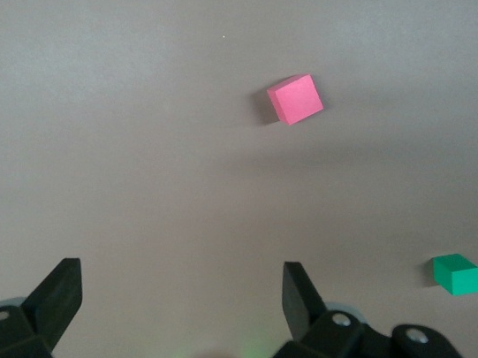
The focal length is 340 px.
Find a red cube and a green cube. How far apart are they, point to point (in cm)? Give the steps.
Red cube: at (294, 100), depth ≈ 52.8 cm
Green cube: at (457, 273), depth ≈ 60.6 cm
Difference in the image plane ≈ 43.1 cm
Depth difference = 60.6 - 52.8 = 7.8 cm
Total distance = √(difference in the image plane² + depth difference²) = √(43.1² + 7.8²) = 43.8 cm
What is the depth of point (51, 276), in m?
0.132
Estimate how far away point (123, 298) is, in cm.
66.4
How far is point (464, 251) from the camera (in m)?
0.653
